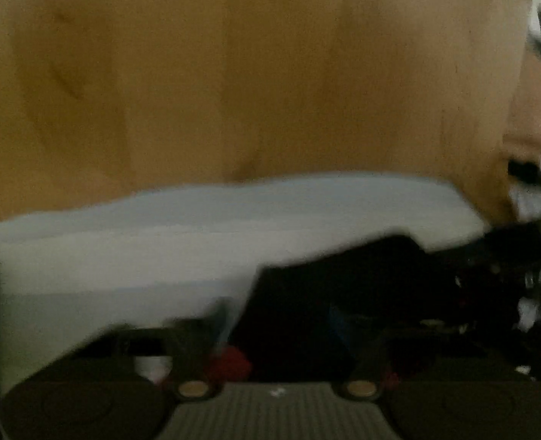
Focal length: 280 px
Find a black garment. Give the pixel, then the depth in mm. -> (x=347, y=272), 207 millimeters
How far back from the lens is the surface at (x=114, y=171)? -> 206 millimeters
